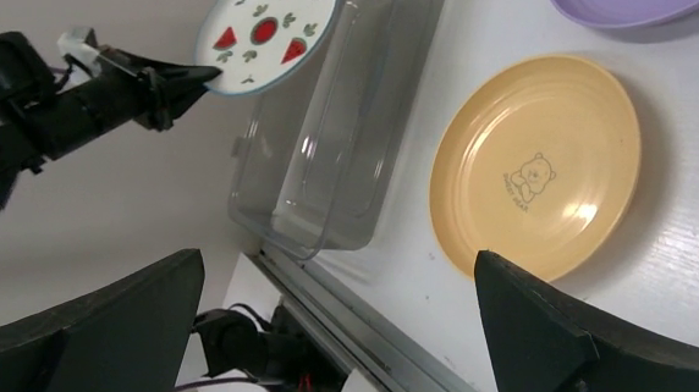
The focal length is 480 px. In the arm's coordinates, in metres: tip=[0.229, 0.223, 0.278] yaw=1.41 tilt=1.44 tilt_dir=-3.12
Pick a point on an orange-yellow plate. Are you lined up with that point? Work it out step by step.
Orange-yellow plate: at (534, 166)
Going straight down, the gripper lands at: (697, 349)
Gap right in the picture ≈ -0.077 m
Gap up in the picture ≈ 0.160 m
Picture right, in the arm's axes = (cos(yaw), sin(yaw)) = (cos(1.41), sin(1.41)) = (0.160, 0.987)
Picture up, in the arm's axes = (-sin(yaw), cos(yaw)) = (-0.987, 0.160)
Move = gap right · picture right + gap up · picture up = -0.077 · (0.160, 0.987) + 0.160 · (-0.987, 0.160) = (-0.170, -0.050) m
Target = tip + move = (0.229, 0.223) + (-0.170, -0.050) = (0.059, 0.173) m
Distance to move = √((-0.170)² + (-0.050)²) = 0.177 m
Lined up (within 0.02 m)? 0.177 ≥ 0.02, so no
